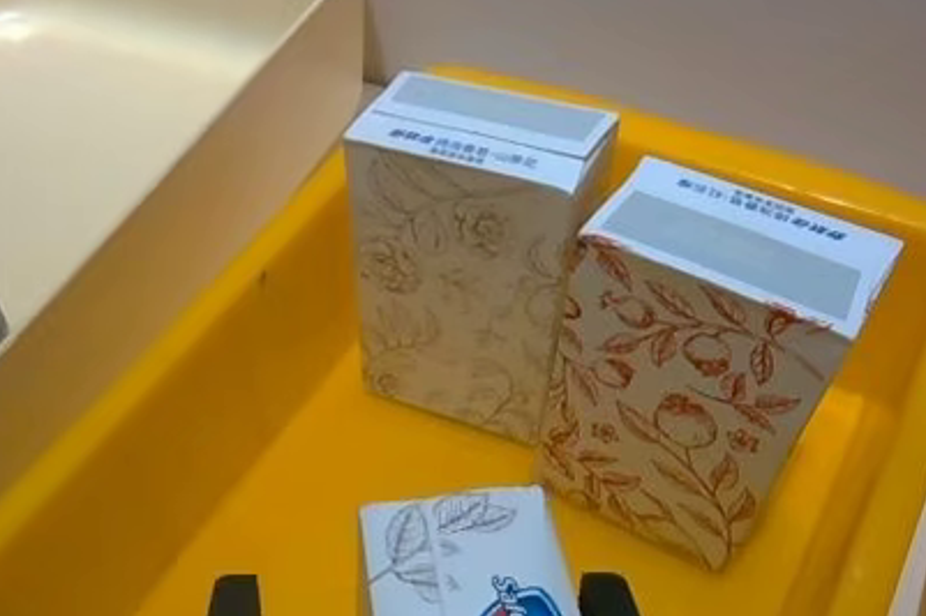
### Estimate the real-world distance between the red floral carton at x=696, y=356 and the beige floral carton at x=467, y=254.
6.6 centimeters

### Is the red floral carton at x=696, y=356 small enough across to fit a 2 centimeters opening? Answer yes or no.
no

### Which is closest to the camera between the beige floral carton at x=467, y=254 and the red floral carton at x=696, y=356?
the red floral carton

